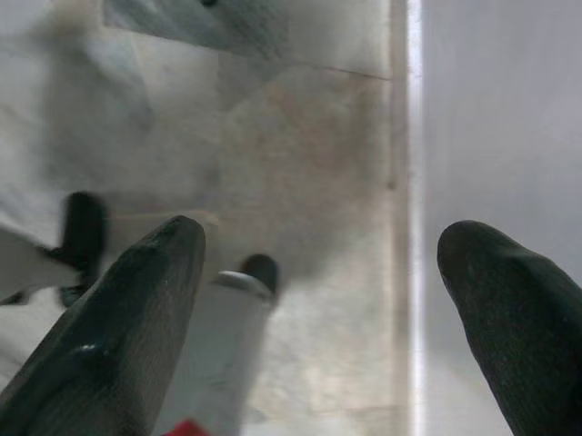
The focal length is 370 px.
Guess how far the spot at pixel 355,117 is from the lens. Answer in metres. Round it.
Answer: roughly 0.61 m
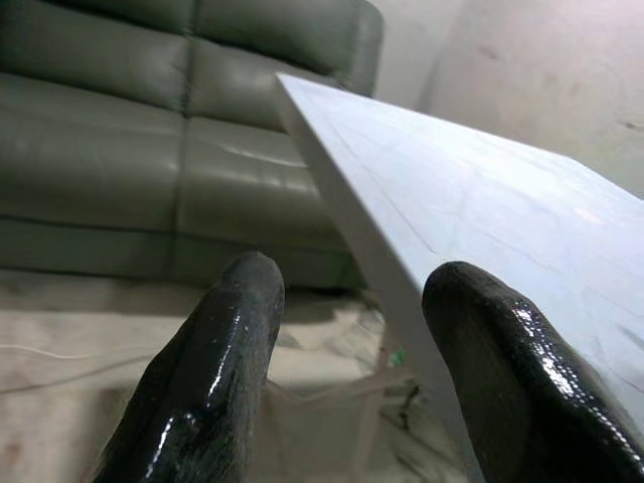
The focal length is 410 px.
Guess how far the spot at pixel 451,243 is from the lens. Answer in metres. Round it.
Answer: roughly 0.33 m
